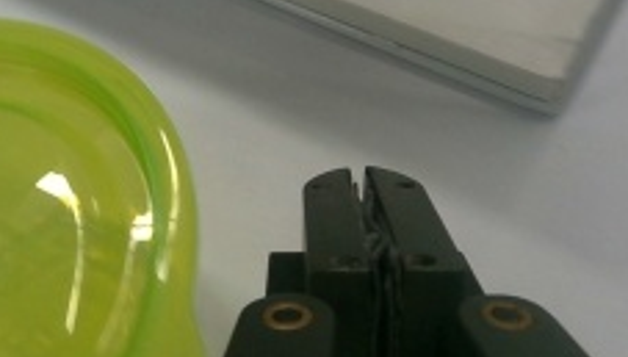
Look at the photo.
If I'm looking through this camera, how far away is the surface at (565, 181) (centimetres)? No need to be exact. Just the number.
17
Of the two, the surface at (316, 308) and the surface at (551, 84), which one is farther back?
surface at (551, 84)
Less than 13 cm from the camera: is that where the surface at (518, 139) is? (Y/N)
N
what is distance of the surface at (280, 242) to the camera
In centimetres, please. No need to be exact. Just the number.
17
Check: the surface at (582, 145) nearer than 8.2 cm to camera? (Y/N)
N
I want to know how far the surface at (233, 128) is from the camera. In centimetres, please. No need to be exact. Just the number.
19
